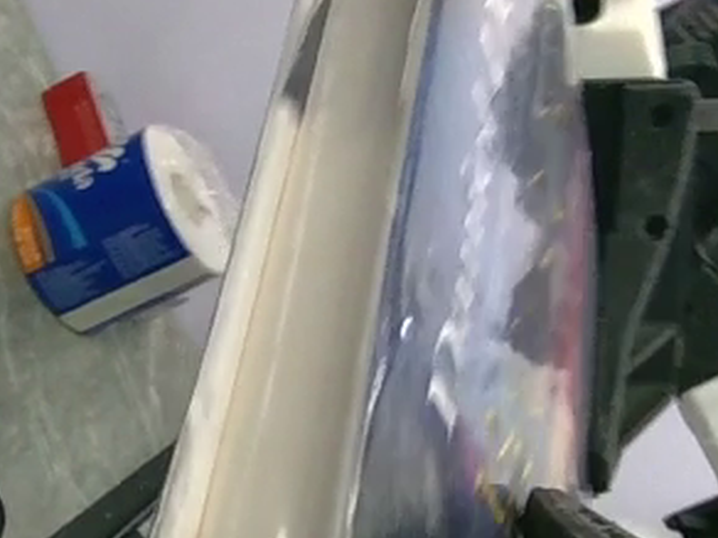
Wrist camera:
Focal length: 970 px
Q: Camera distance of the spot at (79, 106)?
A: 72.1 centimetres from the camera.
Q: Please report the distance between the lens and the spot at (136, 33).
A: 82.8 centimetres or so.
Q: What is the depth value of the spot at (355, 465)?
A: Depth: 8.5 centimetres.
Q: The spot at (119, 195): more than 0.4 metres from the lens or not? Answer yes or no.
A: yes
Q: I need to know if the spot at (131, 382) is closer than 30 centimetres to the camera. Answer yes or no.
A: no
